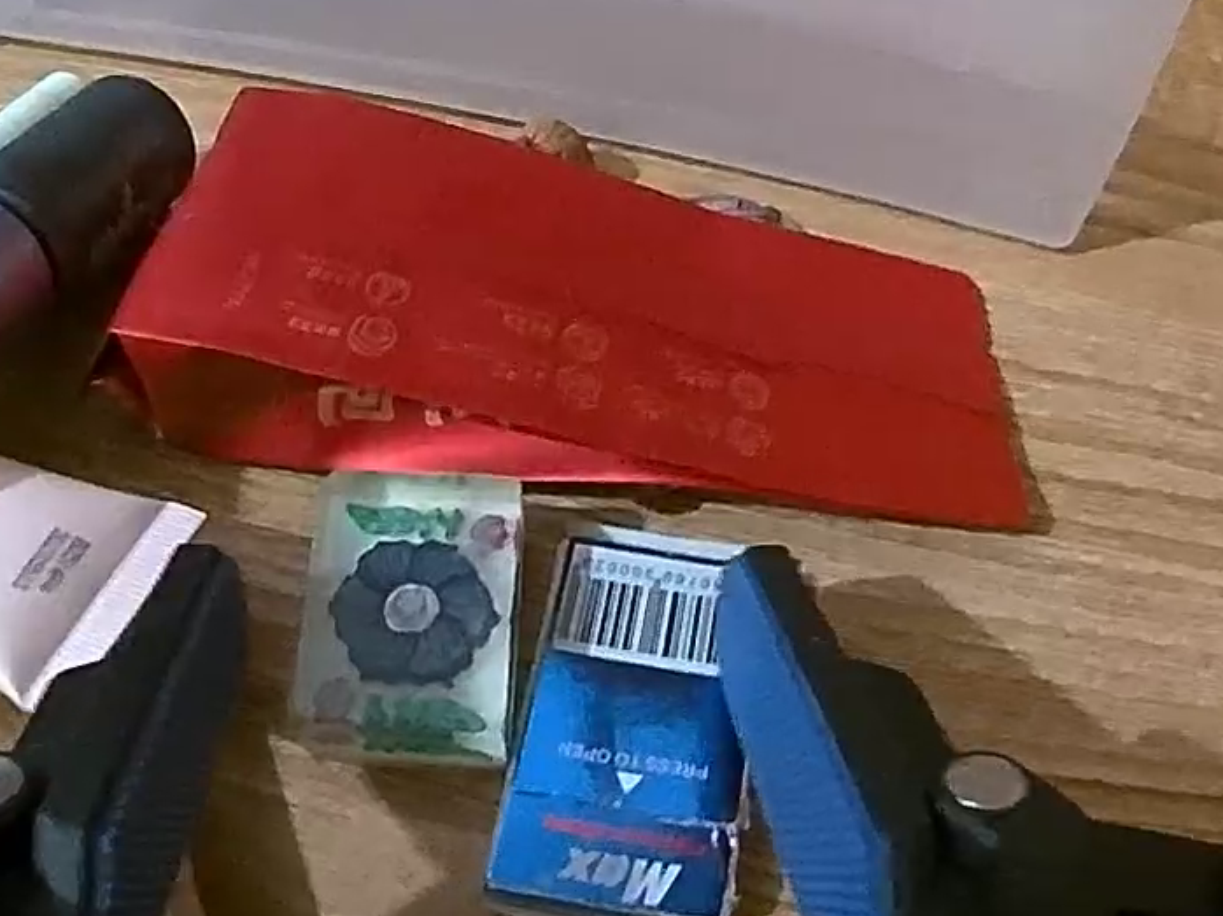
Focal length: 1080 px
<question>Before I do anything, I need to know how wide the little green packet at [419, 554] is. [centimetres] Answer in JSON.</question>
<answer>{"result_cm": 2.5}</answer>
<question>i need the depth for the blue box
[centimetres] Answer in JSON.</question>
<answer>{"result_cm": 11.1}</answer>
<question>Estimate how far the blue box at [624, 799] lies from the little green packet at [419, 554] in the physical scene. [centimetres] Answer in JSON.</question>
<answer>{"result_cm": 3.8}</answer>
